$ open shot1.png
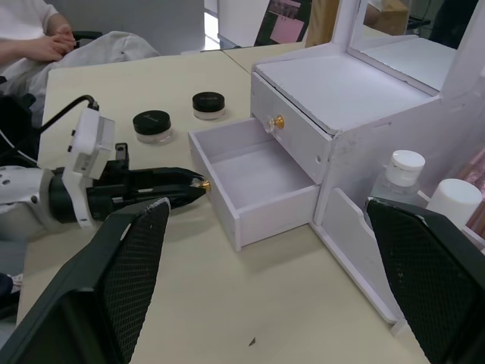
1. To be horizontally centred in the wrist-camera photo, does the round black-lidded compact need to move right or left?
Right
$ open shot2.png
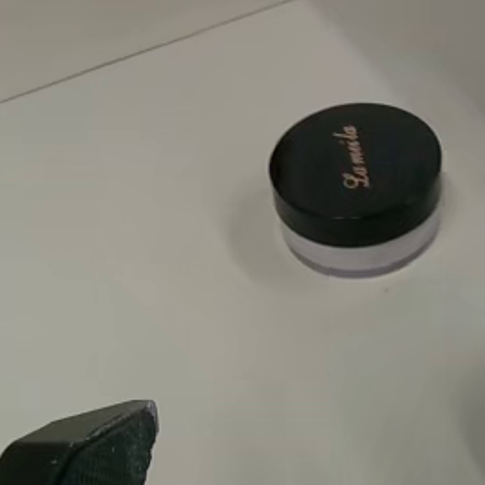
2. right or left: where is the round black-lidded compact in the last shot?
Right
